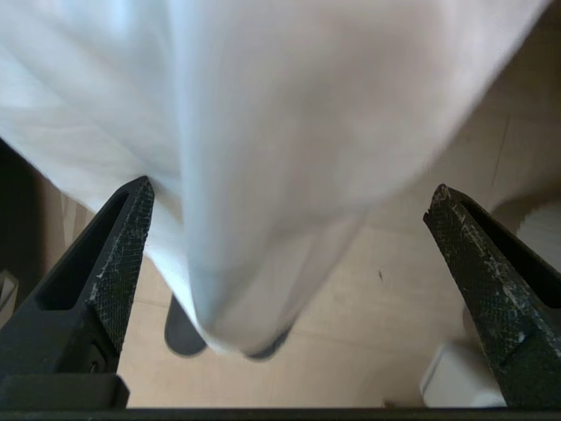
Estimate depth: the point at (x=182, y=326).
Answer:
63.8 cm
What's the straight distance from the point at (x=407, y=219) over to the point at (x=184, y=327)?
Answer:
41.7 cm
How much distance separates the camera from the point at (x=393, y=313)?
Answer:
66.1 cm
